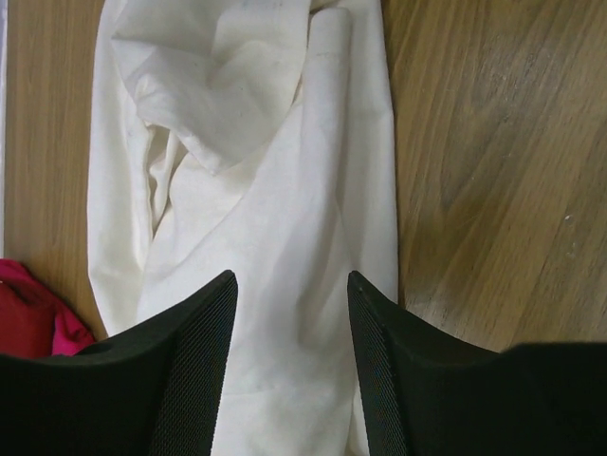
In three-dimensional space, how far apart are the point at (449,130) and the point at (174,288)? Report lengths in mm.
158 millimeters
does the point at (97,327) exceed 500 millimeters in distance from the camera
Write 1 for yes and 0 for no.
0
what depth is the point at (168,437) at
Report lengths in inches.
3.0 inches
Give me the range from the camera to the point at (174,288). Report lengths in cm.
19.9 centimeters
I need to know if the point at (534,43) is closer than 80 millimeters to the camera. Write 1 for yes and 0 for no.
0
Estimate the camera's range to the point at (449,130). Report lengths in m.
0.167 meters
